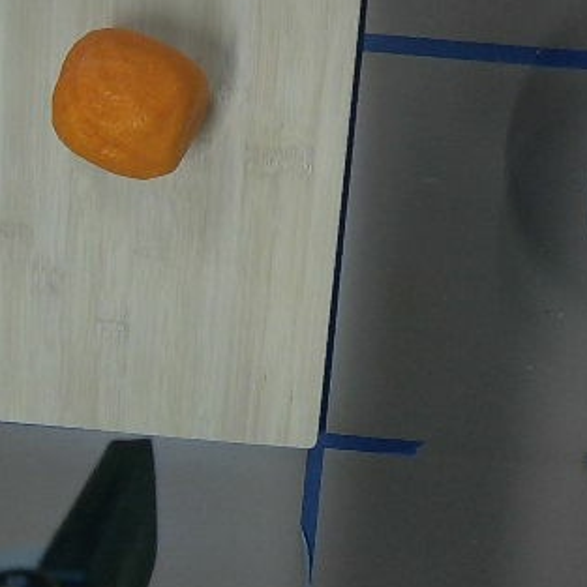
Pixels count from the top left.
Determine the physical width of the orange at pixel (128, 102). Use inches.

Around 2.8 in across.

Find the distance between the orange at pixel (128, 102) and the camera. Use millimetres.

Depth: 411 mm.

